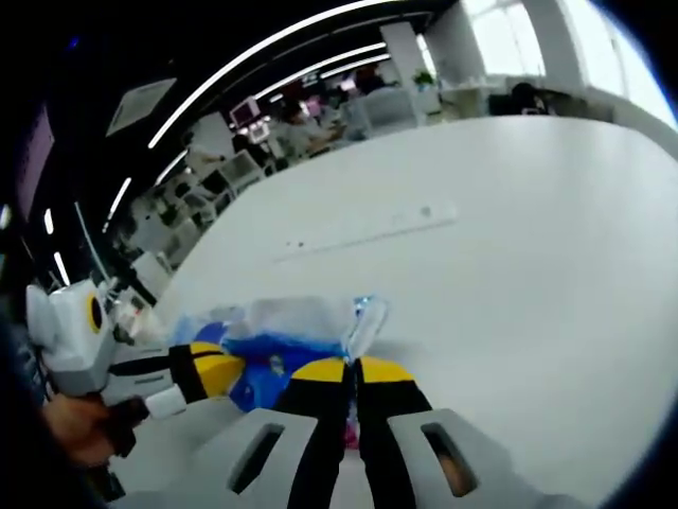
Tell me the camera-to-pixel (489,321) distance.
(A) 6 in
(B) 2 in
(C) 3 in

(A) 6 in

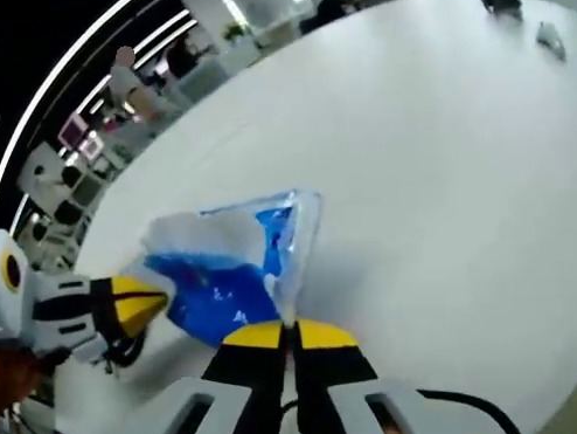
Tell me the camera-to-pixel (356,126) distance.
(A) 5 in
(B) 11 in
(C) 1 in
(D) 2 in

(B) 11 in

